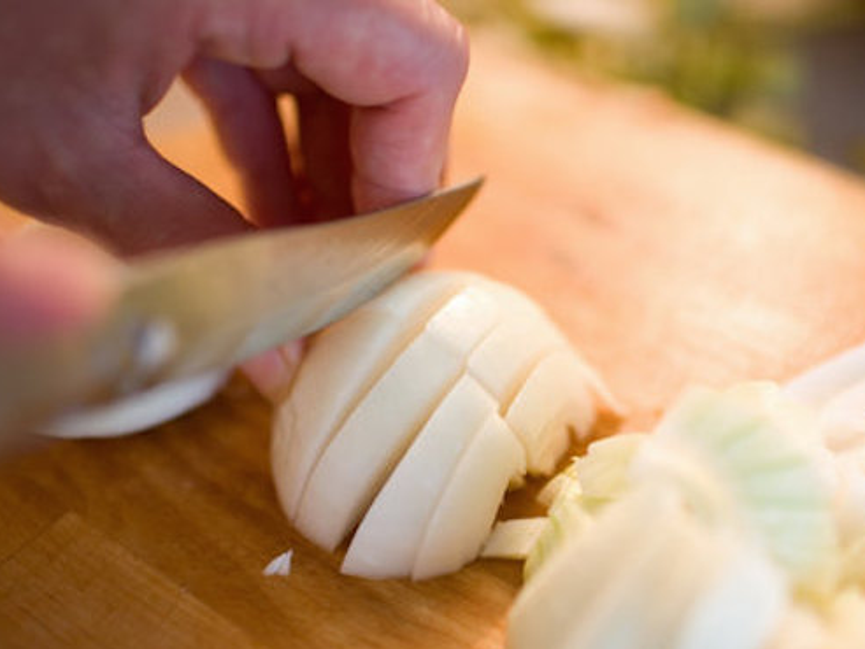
the white onion at [427, 420] distance to camera: 0.245m
pixel [700, 593] distance to camera: 0.205m
pixel [60, 27] distance to camera: 0.227m
